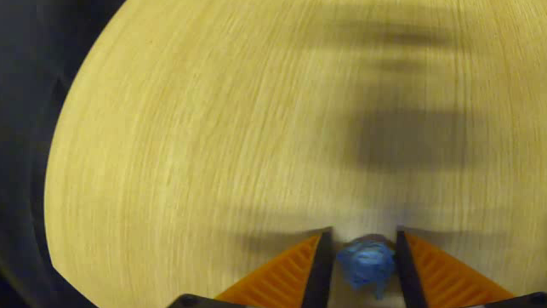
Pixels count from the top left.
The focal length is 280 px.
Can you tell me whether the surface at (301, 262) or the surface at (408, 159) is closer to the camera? surface at (301, 262)
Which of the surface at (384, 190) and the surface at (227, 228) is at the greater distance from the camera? surface at (227, 228)
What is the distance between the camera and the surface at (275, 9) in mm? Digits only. 221
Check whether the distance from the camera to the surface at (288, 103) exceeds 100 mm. Yes.
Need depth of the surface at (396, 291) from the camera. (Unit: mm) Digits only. 134
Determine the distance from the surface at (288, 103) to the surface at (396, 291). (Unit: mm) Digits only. 158
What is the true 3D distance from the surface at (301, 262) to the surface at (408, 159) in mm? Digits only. 96
